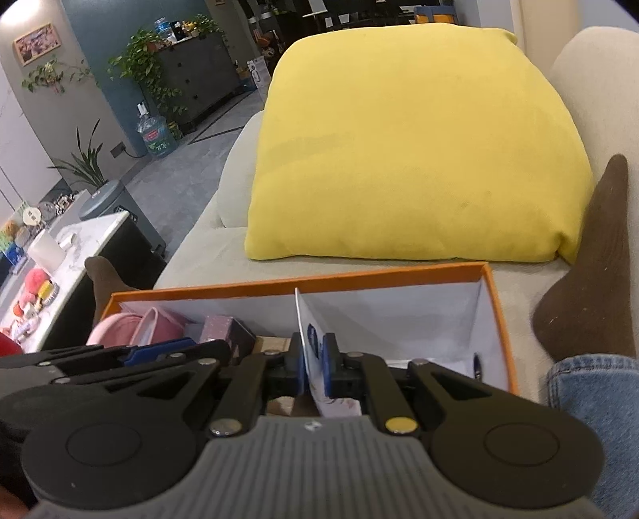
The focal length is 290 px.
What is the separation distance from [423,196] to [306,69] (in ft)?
0.795

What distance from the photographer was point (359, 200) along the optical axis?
280mm

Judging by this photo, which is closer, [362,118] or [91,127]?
[362,118]

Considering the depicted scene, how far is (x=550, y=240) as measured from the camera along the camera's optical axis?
221 mm

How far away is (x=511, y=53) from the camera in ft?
0.821

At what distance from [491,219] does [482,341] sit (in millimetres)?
137

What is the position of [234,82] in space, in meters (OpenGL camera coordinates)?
(-0.976, 2.264, -3.029)

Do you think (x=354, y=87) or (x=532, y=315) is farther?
(x=354, y=87)

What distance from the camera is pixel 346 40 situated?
32.9 cm

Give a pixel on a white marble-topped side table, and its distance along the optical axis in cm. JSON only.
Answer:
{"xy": [80, 239], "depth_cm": 70.6}

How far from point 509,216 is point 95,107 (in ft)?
9.411

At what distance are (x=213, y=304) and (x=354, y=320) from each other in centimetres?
9.7

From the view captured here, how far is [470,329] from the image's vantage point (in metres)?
0.177

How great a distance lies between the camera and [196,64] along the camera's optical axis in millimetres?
2442

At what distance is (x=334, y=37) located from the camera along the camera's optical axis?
34.8 centimetres

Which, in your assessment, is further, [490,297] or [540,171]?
[540,171]

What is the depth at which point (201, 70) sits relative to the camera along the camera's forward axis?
2.520 metres

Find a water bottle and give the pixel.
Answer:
(153, 133)

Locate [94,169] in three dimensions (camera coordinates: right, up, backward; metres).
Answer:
(-1.684, 0.757, -1.732)
